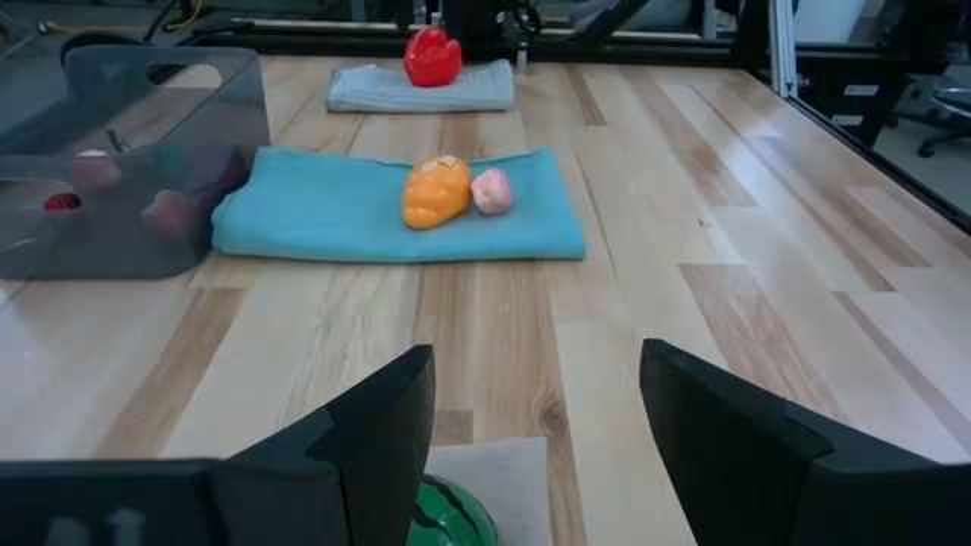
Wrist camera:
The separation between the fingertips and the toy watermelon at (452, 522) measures 0.048 m.
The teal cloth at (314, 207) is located 0.268 m from the end effector's fingertips.
